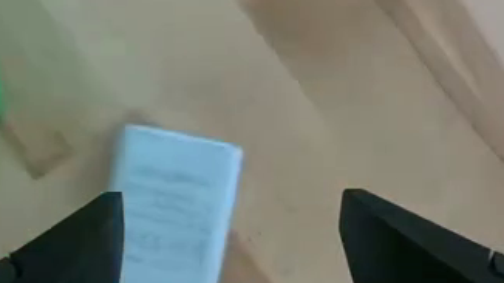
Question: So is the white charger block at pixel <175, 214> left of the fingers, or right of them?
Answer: Should be left.

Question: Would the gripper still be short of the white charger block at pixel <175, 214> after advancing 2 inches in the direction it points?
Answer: No.

